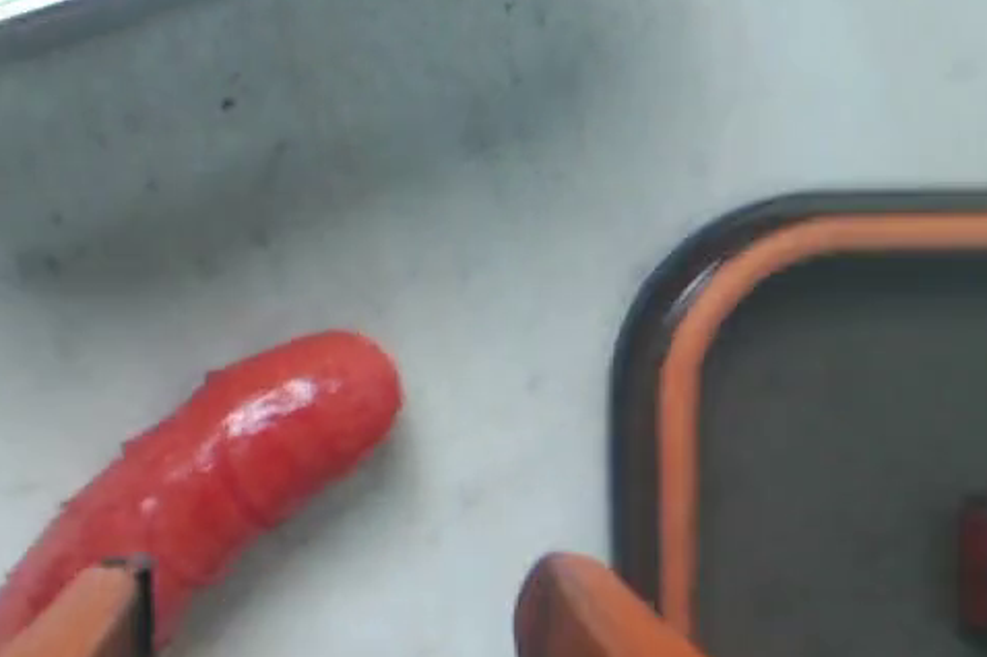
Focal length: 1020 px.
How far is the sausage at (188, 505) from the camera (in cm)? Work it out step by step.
Real size ≈ 2.6 cm
Opposite edges: (129, 441), (235, 556)
Apparent size = sqrt((235 - 129)^2 + (556 - 441)^2) = 156 px
Depth = focal length * real size / apparent size = 1020 * 2.6 / 156 = 17.0 cm
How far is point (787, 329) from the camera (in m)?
0.200
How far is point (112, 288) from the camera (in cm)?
18.4
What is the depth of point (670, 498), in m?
0.189
